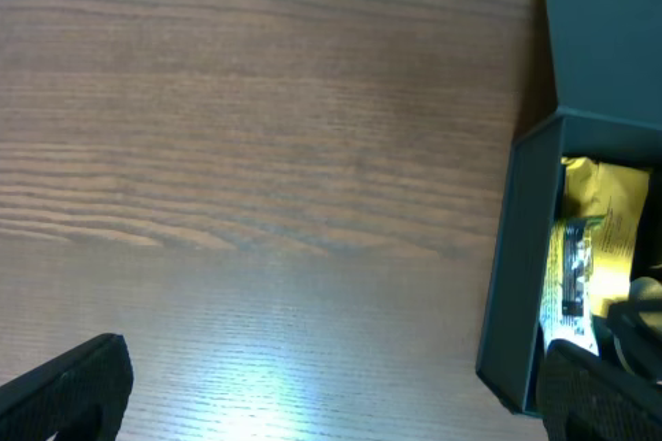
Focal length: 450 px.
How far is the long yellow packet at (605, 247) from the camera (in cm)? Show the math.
Physical size ≈ 10.7 cm
Edge pixels: (605, 163), (605, 315)
Apparent size = 315 - 163 = 152 px
Depth = focal length × physical size / apparent size = 450 × 10.7 / 152 = 31.7 cm
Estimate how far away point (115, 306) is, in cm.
35.3
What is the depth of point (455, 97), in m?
0.356
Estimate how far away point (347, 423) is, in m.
0.335
